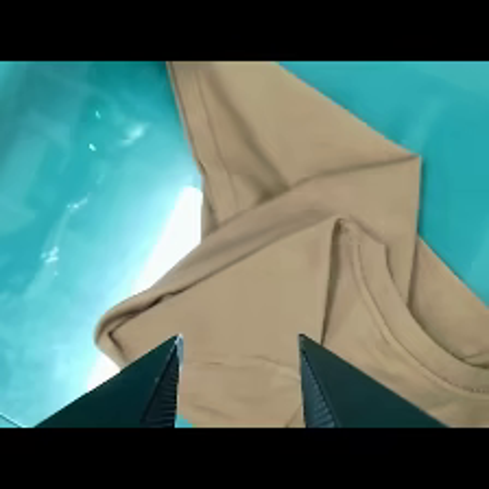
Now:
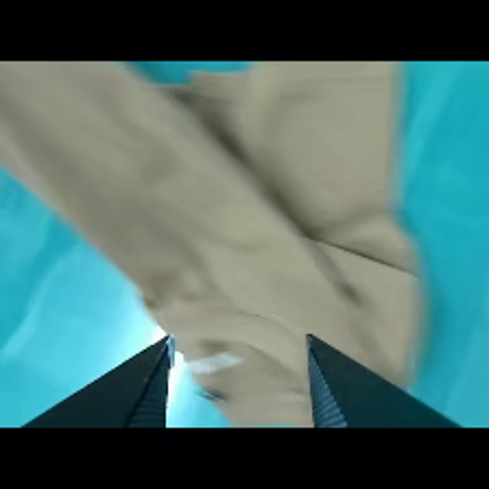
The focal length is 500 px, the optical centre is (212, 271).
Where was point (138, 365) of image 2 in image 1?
on the gripper
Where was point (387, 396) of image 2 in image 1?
on the gripper
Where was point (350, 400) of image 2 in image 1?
on the gripper
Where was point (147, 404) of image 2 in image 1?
on the gripper
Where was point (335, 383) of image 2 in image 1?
on the gripper
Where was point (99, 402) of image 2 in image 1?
on the gripper
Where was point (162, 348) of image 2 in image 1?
on the gripper
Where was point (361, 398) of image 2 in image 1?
on the gripper
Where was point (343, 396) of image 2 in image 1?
on the gripper
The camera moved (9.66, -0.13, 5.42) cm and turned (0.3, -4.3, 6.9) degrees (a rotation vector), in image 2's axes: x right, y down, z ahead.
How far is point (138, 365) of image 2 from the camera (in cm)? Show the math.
In image 1: it moves with the camera, so can't triangulate
Depth ≈ 13.8 cm
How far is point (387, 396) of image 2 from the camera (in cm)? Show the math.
In image 1: it moves with the camera, so can't triangulate
Depth ≈ 12.0 cm
